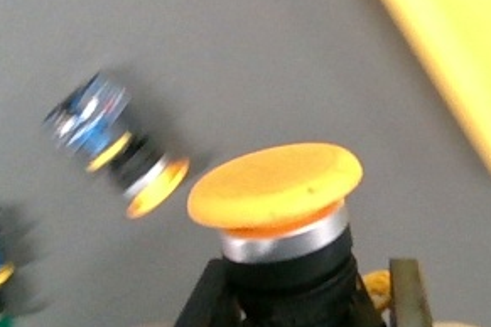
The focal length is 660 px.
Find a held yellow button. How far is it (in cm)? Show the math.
Pixel: (277, 189)
Opposite edges: (191, 217), (362, 165)
Span in pixels = sqrt((362 - 191)**2 + (217 - 165)**2) = 179 px
True span ~ 4.0 cm
Depth = focal length * true span / span in pixels = 660 * 4.0 / 179 = 14.7 cm
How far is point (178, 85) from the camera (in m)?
0.393
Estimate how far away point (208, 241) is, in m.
0.425
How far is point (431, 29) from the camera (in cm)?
37.2
